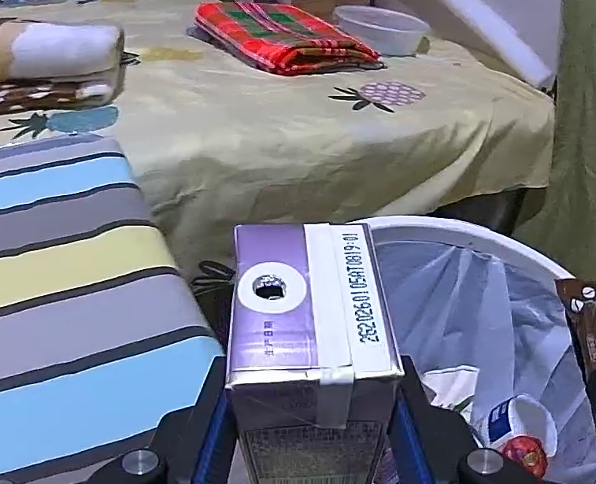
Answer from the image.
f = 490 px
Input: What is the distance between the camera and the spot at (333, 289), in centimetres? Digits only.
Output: 11.0
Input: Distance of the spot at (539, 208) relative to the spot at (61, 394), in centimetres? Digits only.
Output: 101.5
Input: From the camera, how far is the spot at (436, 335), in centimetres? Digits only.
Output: 36.5
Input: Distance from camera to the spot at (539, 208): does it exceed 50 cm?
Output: Yes
